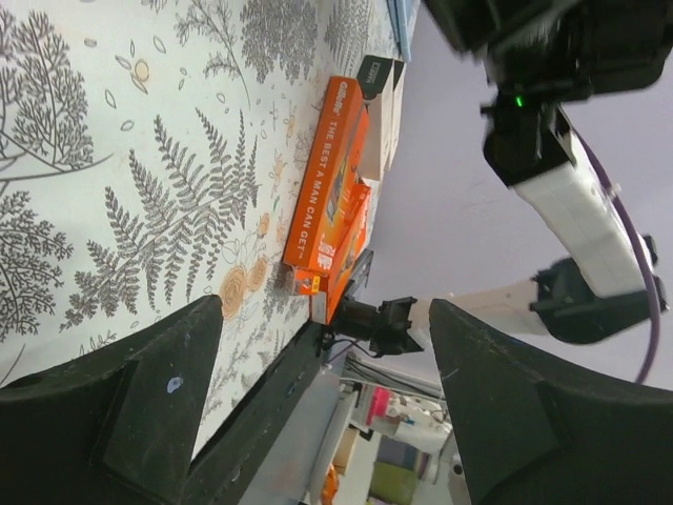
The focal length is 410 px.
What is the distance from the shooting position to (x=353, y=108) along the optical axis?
0.376 meters

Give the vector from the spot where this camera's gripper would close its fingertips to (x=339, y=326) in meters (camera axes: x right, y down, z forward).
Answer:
(0.019, 0.098, 0.531)

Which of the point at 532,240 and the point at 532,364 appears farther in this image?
the point at 532,240

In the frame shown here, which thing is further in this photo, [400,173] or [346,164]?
[400,173]

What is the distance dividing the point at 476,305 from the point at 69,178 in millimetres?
528

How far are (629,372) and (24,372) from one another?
3.481 ft

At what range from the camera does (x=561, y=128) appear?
0.348 meters

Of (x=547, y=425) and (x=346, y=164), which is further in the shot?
(x=346, y=164)

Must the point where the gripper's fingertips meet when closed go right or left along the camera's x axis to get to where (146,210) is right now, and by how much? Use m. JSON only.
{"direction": "left", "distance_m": 0.077}

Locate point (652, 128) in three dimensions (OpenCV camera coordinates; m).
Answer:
(0.591, -0.232, 0.743)

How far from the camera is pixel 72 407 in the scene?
0.205 ft

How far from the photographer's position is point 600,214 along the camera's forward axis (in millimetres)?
377

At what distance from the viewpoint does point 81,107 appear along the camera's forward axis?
0.133m

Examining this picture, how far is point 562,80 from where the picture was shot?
1.017 feet

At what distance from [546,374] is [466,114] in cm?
83.9

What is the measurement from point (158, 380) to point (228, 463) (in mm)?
318

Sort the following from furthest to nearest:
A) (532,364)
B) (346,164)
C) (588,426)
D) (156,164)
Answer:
(346,164) > (156,164) > (532,364) > (588,426)

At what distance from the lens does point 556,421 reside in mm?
66

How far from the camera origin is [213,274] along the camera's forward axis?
250 mm

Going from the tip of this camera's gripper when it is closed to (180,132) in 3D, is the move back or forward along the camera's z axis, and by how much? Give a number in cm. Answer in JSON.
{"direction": "forward", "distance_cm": 3.6}

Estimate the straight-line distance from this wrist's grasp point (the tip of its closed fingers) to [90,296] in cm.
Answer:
9.0

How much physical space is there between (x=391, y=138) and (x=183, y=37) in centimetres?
45.7

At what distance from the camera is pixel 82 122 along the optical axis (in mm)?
135

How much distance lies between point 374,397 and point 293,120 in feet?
5.382

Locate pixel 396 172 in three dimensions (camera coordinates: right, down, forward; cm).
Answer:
(14.8, -18.2, 89.0)

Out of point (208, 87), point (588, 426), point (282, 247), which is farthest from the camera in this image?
point (282, 247)

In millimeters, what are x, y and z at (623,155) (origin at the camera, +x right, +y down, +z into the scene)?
(554, -190, 766)
